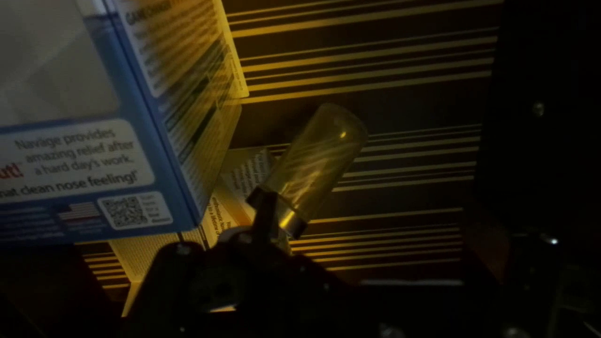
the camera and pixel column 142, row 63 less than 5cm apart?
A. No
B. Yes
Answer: A
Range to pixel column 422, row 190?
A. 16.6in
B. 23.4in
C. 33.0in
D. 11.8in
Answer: D
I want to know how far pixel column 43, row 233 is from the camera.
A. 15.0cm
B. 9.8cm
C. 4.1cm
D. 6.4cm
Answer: A
